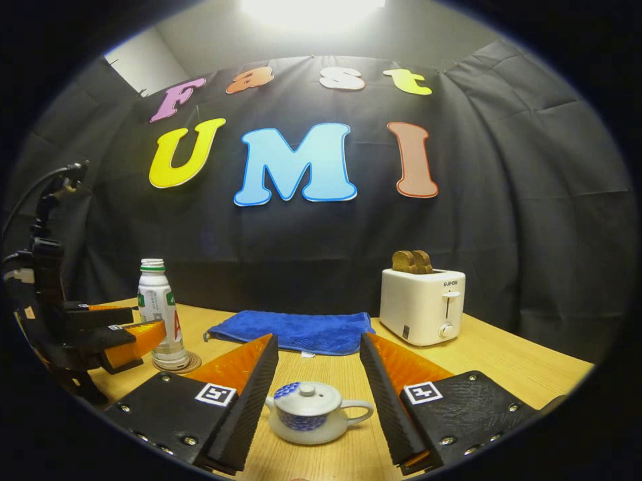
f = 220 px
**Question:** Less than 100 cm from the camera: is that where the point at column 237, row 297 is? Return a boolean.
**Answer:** true

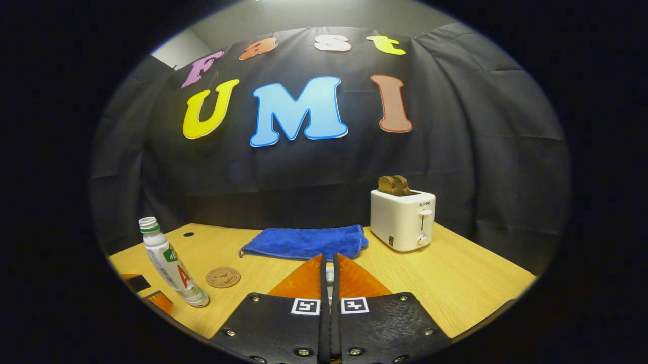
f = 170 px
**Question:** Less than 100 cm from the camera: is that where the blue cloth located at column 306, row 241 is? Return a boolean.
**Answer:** true

